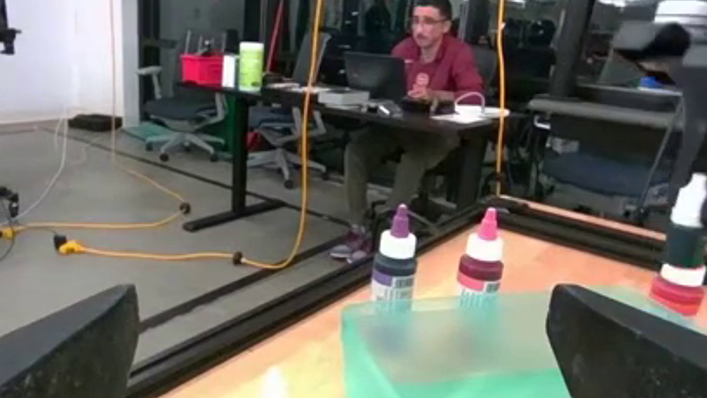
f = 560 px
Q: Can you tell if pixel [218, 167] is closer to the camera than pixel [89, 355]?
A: No.
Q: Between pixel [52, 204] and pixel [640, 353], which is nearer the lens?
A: Pixel [640, 353].
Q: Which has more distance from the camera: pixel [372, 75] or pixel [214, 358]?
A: Pixel [372, 75].
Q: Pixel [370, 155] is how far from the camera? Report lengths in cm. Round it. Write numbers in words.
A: Two hundred sixty-one centimetres.
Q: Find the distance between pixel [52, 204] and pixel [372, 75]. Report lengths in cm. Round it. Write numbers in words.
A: One hundred eighty-four centimetres.
